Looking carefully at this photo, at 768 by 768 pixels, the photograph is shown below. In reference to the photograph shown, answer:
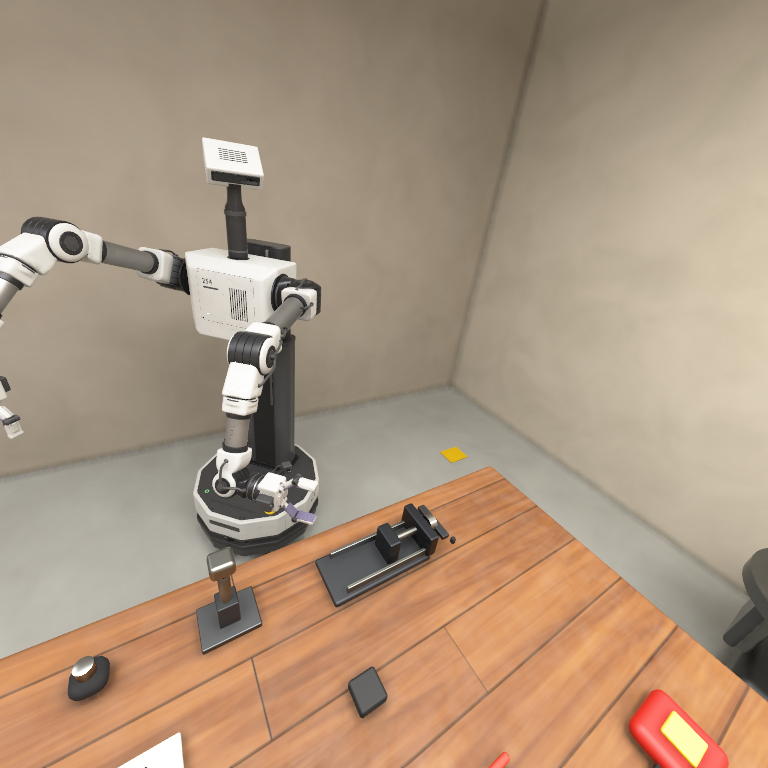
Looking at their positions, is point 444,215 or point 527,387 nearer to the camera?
point 444,215

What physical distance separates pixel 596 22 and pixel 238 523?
10.179 ft

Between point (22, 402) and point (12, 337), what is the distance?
0.333 meters

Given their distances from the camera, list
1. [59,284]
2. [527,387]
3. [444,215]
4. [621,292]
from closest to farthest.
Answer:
1. [59,284]
2. [621,292]
3. [444,215]
4. [527,387]

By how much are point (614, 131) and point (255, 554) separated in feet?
9.253

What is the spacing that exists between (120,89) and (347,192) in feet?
3.440

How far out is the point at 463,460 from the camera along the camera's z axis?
238.3 cm

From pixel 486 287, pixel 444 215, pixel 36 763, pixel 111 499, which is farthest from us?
pixel 486 287

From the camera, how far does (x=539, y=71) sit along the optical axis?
219.8cm

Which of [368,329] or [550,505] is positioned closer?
[550,505]

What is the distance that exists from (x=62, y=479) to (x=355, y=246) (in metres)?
2.051

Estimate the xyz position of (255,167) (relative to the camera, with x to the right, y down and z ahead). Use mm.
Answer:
(-369, -621, 1011)

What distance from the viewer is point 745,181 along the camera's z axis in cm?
153.1

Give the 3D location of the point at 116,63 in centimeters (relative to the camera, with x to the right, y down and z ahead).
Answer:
(-102.8, -123.2, 135.5)

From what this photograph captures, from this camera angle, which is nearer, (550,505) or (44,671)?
(44,671)

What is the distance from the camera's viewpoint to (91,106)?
137.2cm

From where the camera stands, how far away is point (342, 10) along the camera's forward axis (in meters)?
1.636

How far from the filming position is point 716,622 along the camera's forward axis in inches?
62.84

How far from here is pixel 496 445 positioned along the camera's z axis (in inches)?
101.72

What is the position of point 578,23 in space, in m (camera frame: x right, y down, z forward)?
(1.091, -2.022, 1.977)

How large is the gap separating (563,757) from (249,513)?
127.0cm

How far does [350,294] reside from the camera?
2.345m

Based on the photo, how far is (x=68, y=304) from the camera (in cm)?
161.2
